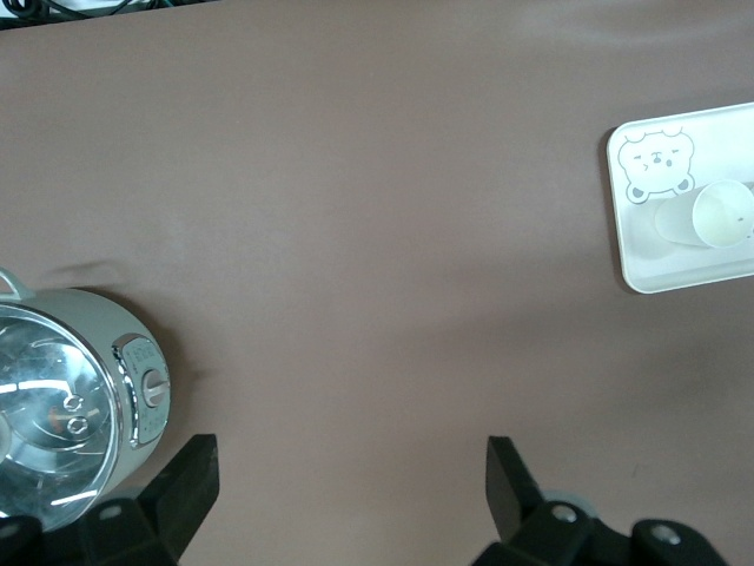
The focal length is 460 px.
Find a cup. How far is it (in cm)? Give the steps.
Pixel: (710, 217)
Endpoints: (704, 186), (704, 245)
Apparent size = 245 - 186 = 59 px
Real size ≈ 6.6 cm
Depth = focal length * real size / apparent size = 460 * 6.6 / 59 = 51.5 cm
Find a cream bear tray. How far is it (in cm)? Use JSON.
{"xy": [666, 158], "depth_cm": 58.8}
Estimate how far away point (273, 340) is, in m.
0.58
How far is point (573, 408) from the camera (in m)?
0.60
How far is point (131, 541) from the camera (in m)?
0.09
